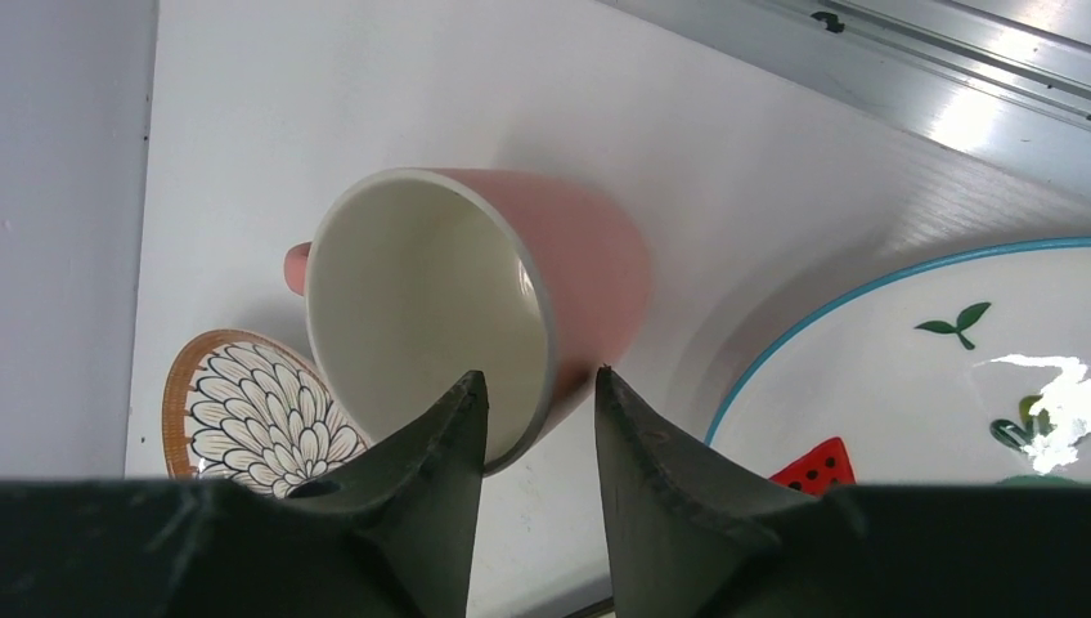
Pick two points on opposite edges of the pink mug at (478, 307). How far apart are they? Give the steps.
Real size: about 7.8 cm
Edges: (357, 186), (574, 403)
Size in the image = sqrt((574 - 357)^2 + (403 - 186)^2) = 307 px
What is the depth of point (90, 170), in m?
0.360
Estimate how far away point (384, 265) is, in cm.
16.8
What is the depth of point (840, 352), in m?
0.177
